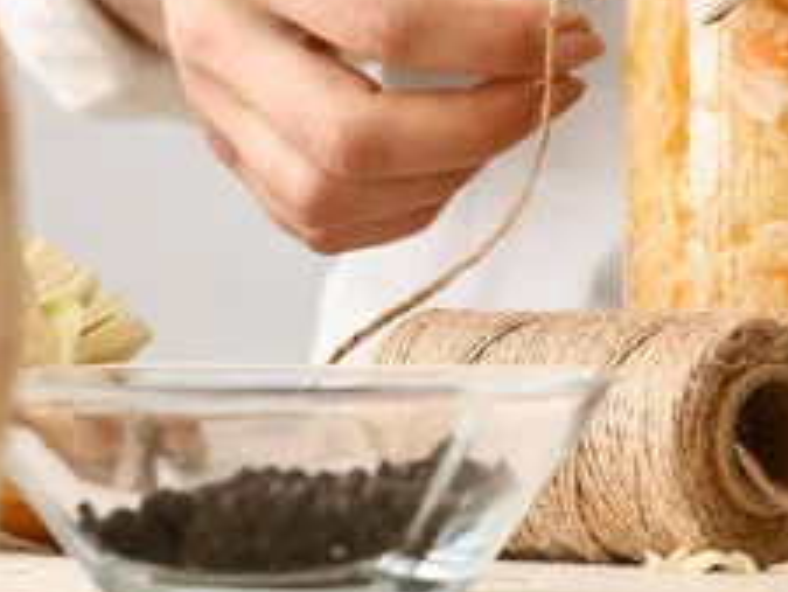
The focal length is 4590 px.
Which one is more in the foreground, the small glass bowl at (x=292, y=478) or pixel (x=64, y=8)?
small glass bowl at (x=292, y=478)

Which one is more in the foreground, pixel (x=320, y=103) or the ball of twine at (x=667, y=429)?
ball of twine at (x=667, y=429)

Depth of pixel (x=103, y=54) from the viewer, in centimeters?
125.4

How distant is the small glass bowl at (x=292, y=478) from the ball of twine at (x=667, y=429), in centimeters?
11.4

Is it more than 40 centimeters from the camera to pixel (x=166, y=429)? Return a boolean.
True

